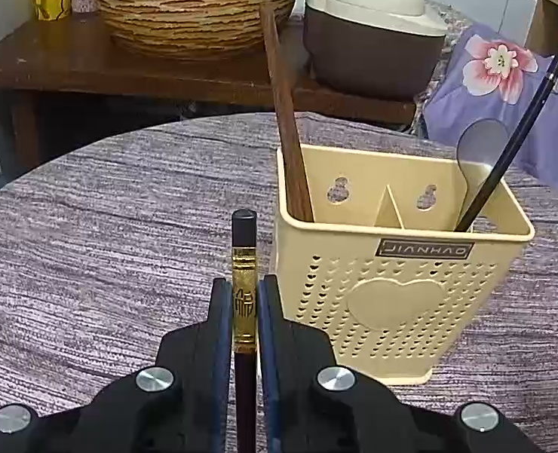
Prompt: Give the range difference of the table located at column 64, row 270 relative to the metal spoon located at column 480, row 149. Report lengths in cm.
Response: Along the optical axis, the table located at column 64, row 270 is offset behind the metal spoon located at column 480, row 149 by 9.6 cm.

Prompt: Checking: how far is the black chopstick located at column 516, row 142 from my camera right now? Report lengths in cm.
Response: Relative to the camera, the black chopstick located at column 516, row 142 sits at a depth of 25.5 cm.

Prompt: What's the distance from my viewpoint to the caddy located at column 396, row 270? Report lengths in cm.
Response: The camera sees the caddy located at column 396, row 270 at a depth of 23.8 cm.

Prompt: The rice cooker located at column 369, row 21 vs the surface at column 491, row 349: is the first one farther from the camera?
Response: Yes

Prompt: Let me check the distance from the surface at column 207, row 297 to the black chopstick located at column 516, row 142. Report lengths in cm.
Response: The vector from the surface at column 207, row 297 to the black chopstick located at column 516, row 142 has a length of 25.5 cm.

